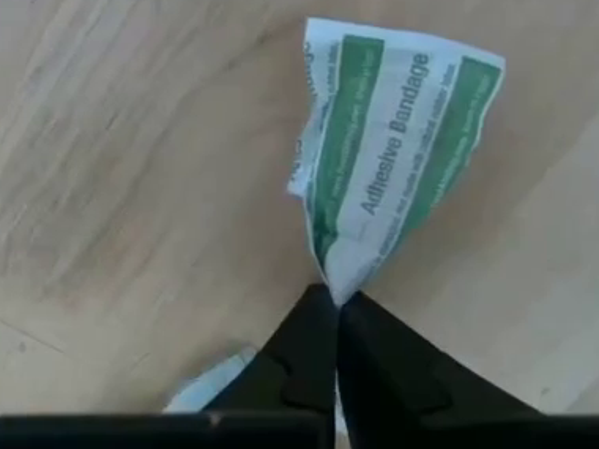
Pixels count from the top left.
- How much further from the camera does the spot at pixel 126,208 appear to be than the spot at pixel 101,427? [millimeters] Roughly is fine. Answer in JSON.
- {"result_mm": 62}
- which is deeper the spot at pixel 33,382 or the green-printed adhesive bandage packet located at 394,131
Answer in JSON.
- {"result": "spot at pixel 33,382"}
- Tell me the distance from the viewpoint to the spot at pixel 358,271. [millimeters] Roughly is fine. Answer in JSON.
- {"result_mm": 96}
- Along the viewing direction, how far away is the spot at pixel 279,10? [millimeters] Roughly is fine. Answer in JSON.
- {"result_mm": 84}
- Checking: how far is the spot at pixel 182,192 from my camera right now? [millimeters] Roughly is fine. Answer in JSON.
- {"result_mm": 97}
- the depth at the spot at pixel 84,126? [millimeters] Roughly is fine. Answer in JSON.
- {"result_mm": 90}
